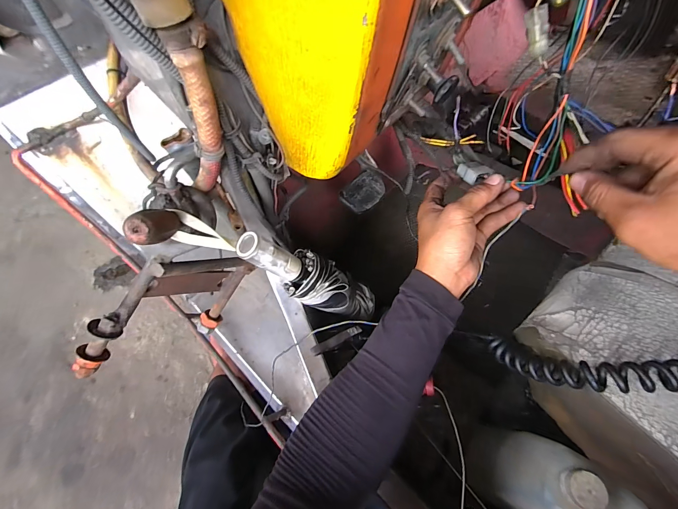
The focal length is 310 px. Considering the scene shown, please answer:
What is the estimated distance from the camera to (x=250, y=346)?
0.678 metres

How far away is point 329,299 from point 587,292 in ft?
0.949

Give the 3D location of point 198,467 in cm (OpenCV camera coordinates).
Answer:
(-24.8, 37.7, 55.6)

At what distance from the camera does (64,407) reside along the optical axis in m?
1.135

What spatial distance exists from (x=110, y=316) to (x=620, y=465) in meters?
0.505

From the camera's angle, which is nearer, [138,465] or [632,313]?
[632,313]

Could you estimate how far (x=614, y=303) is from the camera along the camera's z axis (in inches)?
11.32

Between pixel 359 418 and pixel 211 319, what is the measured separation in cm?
31.0

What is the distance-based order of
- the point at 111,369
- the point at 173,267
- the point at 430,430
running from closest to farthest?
the point at 173,267 < the point at 430,430 < the point at 111,369

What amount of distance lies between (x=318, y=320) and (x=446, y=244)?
23.1 centimetres

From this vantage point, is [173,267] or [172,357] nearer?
[173,267]

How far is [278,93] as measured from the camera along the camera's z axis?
257mm

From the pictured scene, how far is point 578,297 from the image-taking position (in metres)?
0.309

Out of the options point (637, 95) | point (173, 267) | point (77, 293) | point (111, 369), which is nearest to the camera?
point (173, 267)

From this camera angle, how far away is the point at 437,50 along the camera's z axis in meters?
0.255

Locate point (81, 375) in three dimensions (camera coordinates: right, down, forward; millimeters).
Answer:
(-274, 129, 335)

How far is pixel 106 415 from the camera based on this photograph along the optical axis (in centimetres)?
110.6

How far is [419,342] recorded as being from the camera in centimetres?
30.3

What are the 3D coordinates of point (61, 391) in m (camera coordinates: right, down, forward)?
(-1.025, 0.504, 1.159)

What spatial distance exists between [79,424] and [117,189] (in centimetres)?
97.4

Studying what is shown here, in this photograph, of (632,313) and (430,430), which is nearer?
(632,313)

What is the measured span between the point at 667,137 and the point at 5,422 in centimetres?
180.7

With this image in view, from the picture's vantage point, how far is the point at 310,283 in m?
0.400
